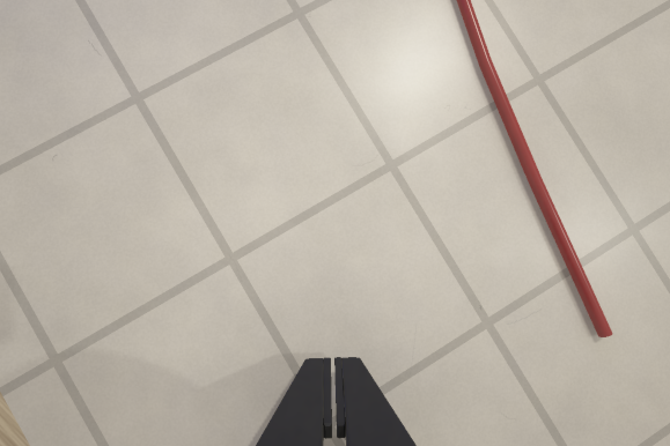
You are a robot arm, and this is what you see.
### Find the gripper displacement, left-right and up-down in the camera view, that aligns it with point (544,58). In centimetres, please. No need to be exact.
Right: 7 cm, then up: 8 cm

### In the end effector frame, what up/down move lines me up with point (73,306) in centimetres? No need to be exact.
Up: 1 cm

### Does point (20,304) appear on the right-hand side relative to the gripper? Reply YES or NO.
NO

### The gripper must shift which way to line up with point (73,306), left or right?
Left

### What is the depth gap between the gripper fingertips and point (20,304), along the approach direction only in centimetres? No need to be exact.
Approximately 1 cm

### tcp to point (544,58) along the approach axis, how far
In centimetres, please. No need to be exact.
Approximately 5 cm

